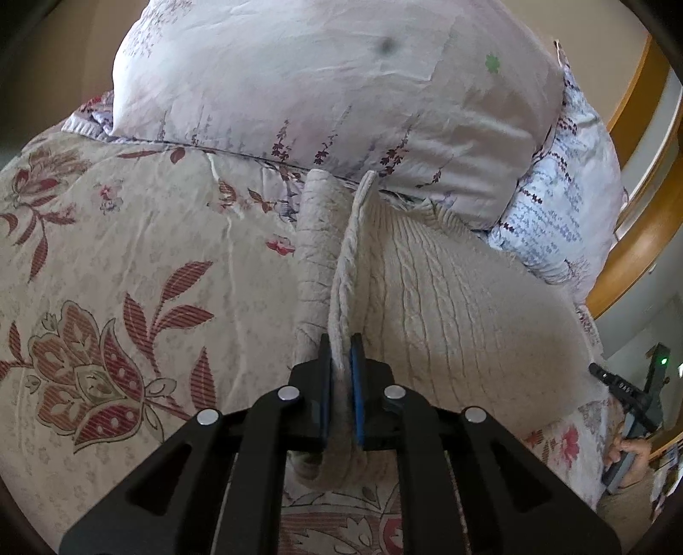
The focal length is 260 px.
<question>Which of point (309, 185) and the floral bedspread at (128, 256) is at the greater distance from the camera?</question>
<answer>point (309, 185)</answer>
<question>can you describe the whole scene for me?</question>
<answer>it's a bed with a floral cover in cream and dark red, with pale patterned pillows at the far end. a cream cable-knit piece of clothing or fabric is laid out in front of a black two-jaw gripper. off to the right there's curved wood and a hand holding a dark device with a green light.</answer>
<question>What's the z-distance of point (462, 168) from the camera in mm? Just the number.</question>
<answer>242</answer>
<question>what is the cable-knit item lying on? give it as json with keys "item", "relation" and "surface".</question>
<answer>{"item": "cable-knit item", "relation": "on", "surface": "floral bed cover"}</answer>
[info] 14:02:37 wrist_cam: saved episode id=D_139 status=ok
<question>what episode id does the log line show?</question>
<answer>the episode id is D_139.</answer>
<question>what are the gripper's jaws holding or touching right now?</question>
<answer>the jaws are closing around a raised fold of the cream knit fabric.</answer>
